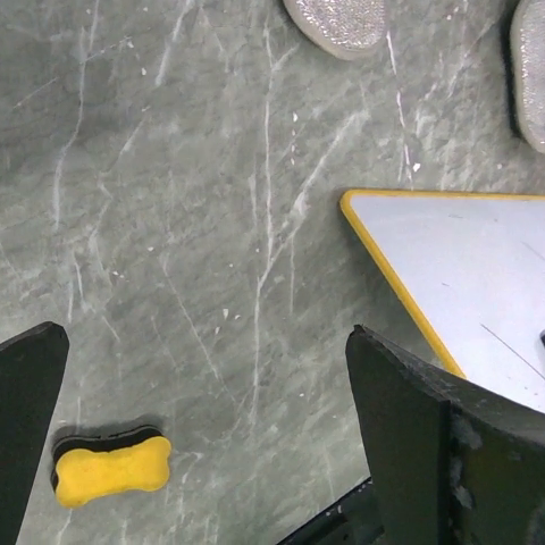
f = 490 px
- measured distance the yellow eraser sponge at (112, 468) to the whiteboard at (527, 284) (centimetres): 32.8
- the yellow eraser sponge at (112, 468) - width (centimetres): 3.6
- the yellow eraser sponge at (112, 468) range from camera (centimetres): 30.2
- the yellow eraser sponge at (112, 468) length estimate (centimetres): 7.3
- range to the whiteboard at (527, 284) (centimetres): 37.1
